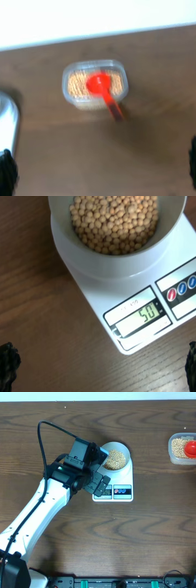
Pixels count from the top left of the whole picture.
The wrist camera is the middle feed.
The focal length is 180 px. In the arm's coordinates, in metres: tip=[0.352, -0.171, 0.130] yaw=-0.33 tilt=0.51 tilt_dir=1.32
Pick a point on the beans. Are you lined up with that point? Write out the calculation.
Beans: at (113, 223)
Spot straight below the gripper: (106, 328)
Error right in the image ≈ 0.007 m
Error up in the image ≈ 0.110 m
Image right, in the arm's axes = (cos(yaw), sin(yaw)) = (cos(-0.33), sin(-0.33)) = (0.946, -0.324)
Image up, in the arm's axes = (-sin(yaw), cos(yaw)) = (0.324, 0.946)
Move = error right · image right + error up · image up = 0.007 · (0.946, -0.324) + 0.110 · (0.324, 0.946) = (0.042, 0.102) m
Goal = tip + move = (0.352, -0.171) + (0.042, 0.102) = (0.394, -0.069) m
Distance to move = √(0.042² + 0.102²) = 0.110 m
Lined up (within 0.02 m)? 0.110 ≥ 0.02, so no
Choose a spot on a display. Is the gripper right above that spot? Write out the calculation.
Display: at (147, 313)
Spot straight below the gripper: (106, 328)
Error right in the image ≈ 0.048 m
Error up in the image ≈ 0.017 m
Image right, in the arm's axes = (cos(yaw), sin(yaw)) = (cos(-0.33), sin(-0.33)) = (0.946, -0.324)
Image up, in the arm's axes = (-sin(yaw), cos(yaw)) = (0.324, 0.946)
Move = error right · image right + error up · image up = 0.048 · (0.946, -0.324) + 0.017 · (0.324, 0.946) = (0.051, 0.001) m
Goal = tip + move = (0.352, -0.171) + (0.051, 0.001) = (0.403, -0.170) m
Distance to move = √(0.051² + 0.001²) = 0.051 m
Lined up (within 0.02 m)? 0.051 ≥ 0.02, so no
